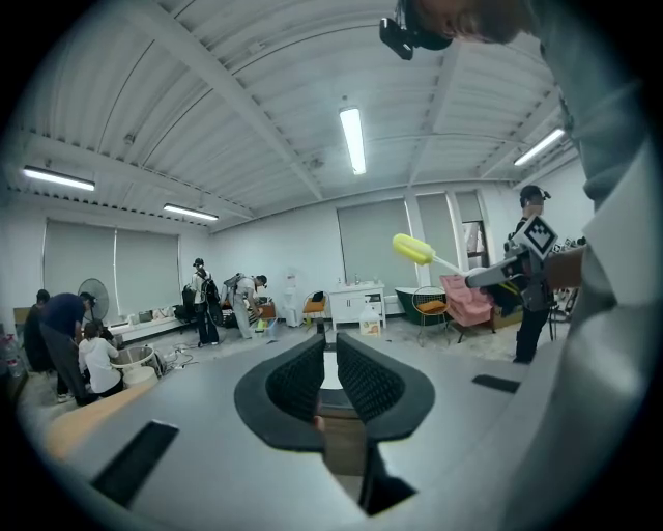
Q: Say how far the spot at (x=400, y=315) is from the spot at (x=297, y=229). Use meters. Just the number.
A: 2.96
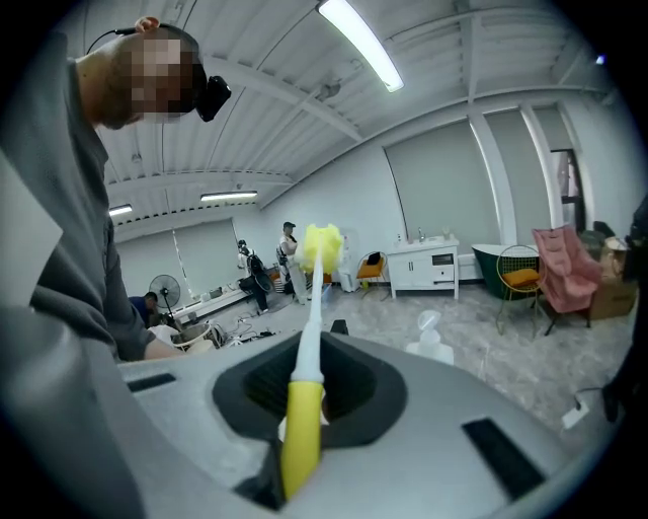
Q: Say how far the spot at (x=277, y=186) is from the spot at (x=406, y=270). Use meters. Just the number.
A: 3.66
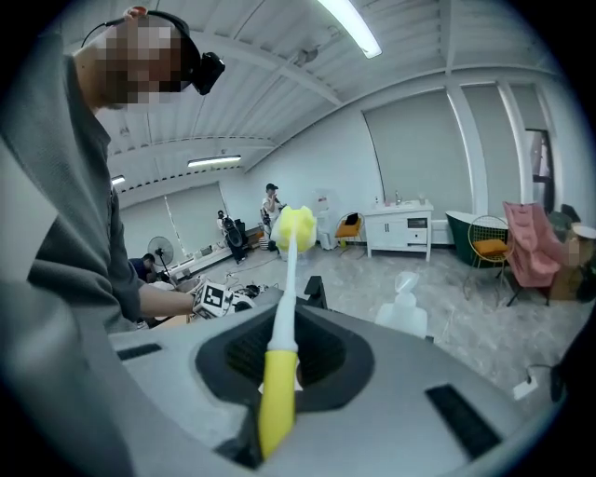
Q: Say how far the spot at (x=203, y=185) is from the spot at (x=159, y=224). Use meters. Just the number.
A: 1.73
